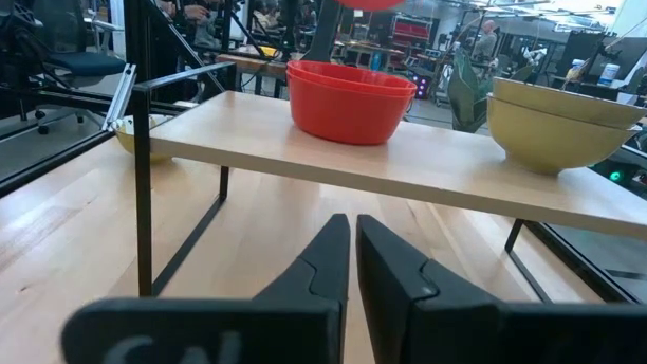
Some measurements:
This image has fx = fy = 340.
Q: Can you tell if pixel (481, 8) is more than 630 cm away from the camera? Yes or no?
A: No.
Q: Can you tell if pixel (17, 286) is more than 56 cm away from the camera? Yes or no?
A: No.
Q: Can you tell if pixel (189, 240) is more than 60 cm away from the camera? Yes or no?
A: No.
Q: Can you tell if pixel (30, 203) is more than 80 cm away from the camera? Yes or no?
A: No.
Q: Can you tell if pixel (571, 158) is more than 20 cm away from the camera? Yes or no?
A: Yes.
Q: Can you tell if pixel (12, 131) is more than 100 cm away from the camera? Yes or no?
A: Yes.
